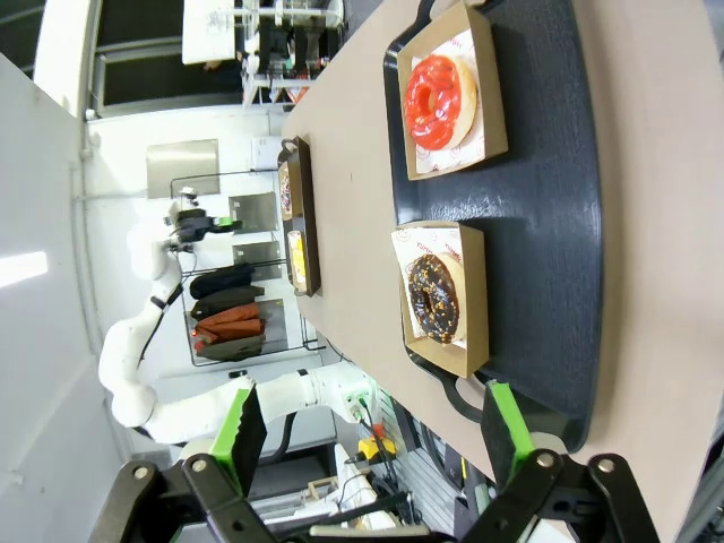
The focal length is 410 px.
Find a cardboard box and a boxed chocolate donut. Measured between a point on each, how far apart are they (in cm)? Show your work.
Cardboard box: pixel (460, 17), depth ≈ 29.0 cm
Boxed chocolate donut: pixel (441, 255), depth ≈ 39.6 cm
Difference across the image ≈ 19.7 cm
Depth difference = 39.6 - 29.0 = 10.6 cm
Total distance = sqrt(difference across the image^2 + depth difference^2) = sqrt(19.7^2 + 10.6^2) = 22.4 cm
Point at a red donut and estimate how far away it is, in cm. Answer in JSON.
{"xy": [441, 91], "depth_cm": 32.9}
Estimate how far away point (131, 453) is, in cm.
397.4
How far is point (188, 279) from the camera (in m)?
4.15
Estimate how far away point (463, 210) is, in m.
0.39
